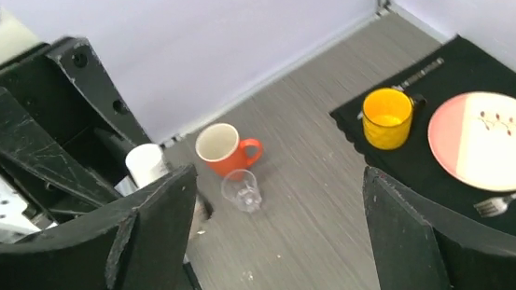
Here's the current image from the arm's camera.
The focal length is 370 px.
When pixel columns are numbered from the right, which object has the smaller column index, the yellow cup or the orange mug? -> the yellow cup
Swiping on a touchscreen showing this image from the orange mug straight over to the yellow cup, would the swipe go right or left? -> right
